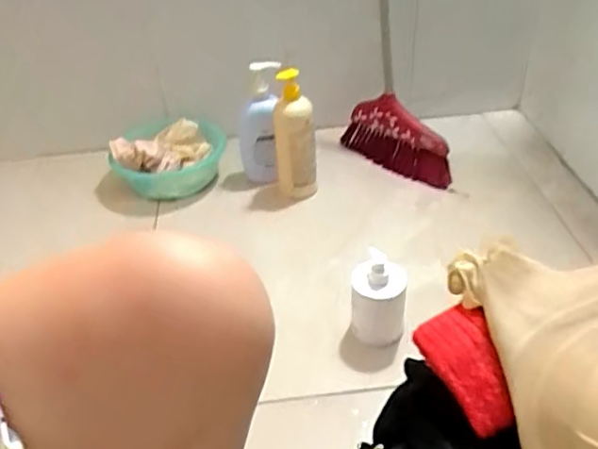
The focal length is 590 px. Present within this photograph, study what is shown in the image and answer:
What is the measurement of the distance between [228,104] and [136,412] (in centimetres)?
102.8

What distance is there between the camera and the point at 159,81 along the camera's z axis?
1344 millimetres

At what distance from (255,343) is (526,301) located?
163 mm

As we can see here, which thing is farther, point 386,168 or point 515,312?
point 386,168

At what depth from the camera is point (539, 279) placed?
1.161 ft

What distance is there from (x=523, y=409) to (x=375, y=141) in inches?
42.49

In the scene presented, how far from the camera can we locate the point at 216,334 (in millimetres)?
339

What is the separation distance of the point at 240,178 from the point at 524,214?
644mm

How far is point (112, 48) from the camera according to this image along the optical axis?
4.337 feet

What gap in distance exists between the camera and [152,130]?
4.599 feet

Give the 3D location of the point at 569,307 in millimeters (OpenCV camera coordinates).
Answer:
(154, 48, 334)

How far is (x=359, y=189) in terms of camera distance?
4.547 feet

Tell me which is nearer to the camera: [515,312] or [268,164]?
[515,312]

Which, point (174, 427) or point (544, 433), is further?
point (174, 427)

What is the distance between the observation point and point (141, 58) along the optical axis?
1315mm

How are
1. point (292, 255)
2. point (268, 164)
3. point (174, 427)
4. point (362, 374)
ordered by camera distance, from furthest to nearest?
point (268, 164), point (292, 255), point (362, 374), point (174, 427)

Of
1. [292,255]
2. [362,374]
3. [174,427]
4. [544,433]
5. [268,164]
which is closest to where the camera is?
[544,433]

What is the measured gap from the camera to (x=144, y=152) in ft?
4.123

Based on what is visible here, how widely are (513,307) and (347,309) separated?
0.592 m

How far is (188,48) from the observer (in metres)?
1.256

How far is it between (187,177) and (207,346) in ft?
3.321

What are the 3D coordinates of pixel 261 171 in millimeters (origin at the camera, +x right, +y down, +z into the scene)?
(-82, -117, 1288)

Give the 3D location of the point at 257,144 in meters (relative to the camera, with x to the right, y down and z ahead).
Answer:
(-0.091, -0.172, 1.265)
